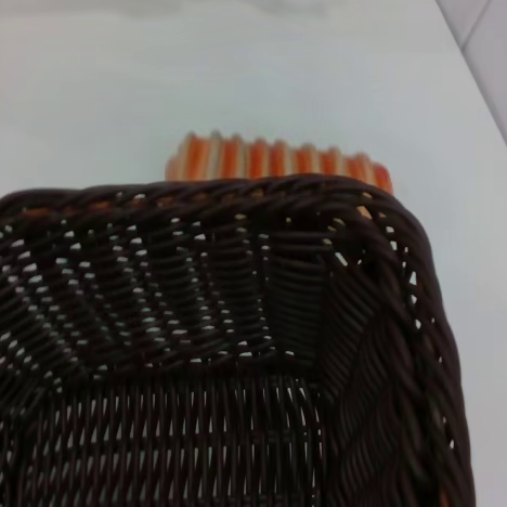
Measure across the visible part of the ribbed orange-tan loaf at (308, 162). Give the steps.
Real size ≈ 13.5 cm
Edges: (175, 155), (384, 167)
Size in pixels = √((384 - 175)² + (167 - 155)²) = 209 px
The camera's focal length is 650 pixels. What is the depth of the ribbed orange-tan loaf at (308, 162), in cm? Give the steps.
Distance from the camera = focal length · real size / size in pixels = 650 · 13.5 / 209 = 42.0 cm
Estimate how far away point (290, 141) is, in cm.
47.5
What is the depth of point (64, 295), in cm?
28.6
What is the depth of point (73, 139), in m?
0.43
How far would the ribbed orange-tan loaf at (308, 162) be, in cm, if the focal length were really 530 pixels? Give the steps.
Distance from the camera = focal length · real size / size in pixels = 530 · 13.5 / 209 = 34.2 cm
